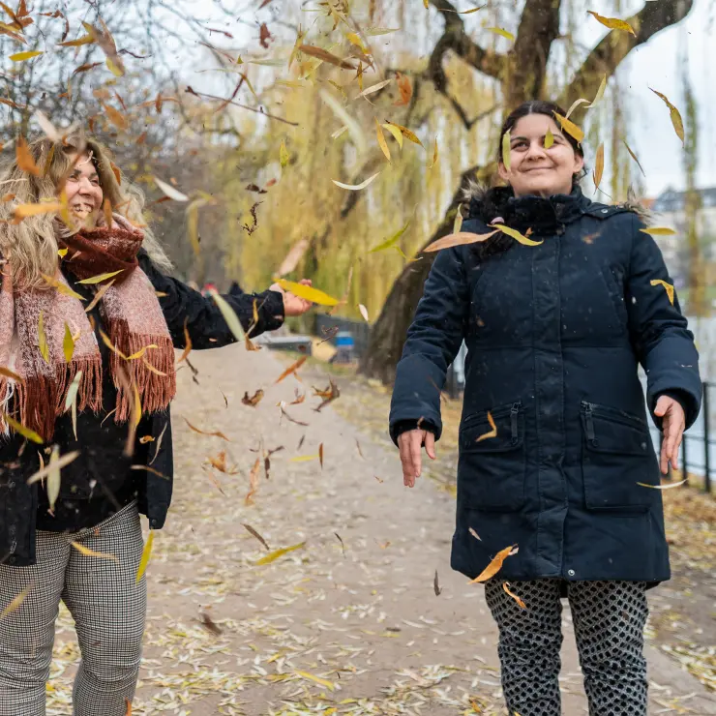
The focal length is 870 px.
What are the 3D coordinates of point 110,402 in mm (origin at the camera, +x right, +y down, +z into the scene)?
(-619, 113, 2180)

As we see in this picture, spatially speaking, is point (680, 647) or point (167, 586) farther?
point (167, 586)

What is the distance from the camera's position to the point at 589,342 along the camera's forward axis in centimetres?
222

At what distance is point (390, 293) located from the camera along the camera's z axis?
11.8 m

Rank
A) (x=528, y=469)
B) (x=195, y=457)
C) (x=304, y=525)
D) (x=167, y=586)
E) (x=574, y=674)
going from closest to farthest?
(x=528, y=469), (x=574, y=674), (x=167, y=586), (x=304, y=525), (x=195, y=457)

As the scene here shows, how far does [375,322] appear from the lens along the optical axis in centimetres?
1291

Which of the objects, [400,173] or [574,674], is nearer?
[574,674]

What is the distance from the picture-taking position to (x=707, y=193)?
6.50 m

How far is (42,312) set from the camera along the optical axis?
82.4 inches

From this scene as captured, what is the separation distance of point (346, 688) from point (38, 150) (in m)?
2.21

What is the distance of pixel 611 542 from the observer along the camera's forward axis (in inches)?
84.4

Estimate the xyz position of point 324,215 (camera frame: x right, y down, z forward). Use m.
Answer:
(-0.42, -1.81, 11.03)

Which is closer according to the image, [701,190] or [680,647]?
[680,647]

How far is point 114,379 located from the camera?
2.17 metres

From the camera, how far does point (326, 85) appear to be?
28.8ft

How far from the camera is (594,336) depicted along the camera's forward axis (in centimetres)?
222

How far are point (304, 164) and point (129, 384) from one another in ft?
29.0

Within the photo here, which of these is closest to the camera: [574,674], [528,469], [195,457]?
[528,469]

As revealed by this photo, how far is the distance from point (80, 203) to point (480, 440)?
47.0 inches

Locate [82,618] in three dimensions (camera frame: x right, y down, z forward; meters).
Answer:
(-0.70, 0.67, 2.23)

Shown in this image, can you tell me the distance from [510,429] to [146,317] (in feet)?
3.18

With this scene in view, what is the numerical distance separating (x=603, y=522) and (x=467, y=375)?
52 centimetres

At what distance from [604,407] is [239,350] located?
55.8 feet
